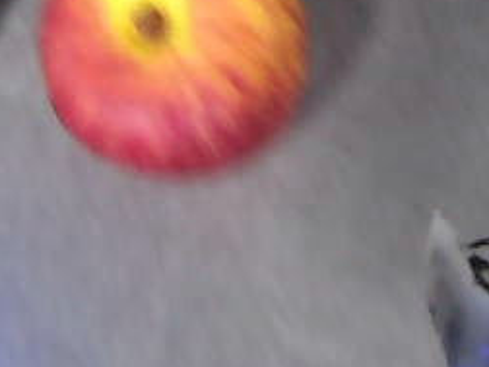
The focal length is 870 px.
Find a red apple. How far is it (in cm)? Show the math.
Location: (177, 22)
Edges: (41, 40), (307, 40)
Span in the image = 307 - 41 = 266 px
Actual span ≈ 6.9 cm
Distance from the camera = focal length * actual span / span in the image = 870 * 6.9 / 266 = 22.6 cm
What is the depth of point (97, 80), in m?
0.221
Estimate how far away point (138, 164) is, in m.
0.224
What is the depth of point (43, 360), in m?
0.279
